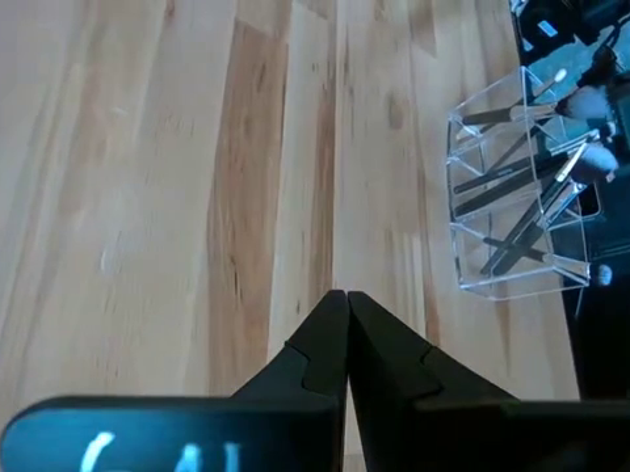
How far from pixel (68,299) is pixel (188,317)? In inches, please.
2.2 inches
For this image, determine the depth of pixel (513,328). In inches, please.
15.2 inches
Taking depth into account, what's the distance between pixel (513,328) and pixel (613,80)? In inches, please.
8.5 inches
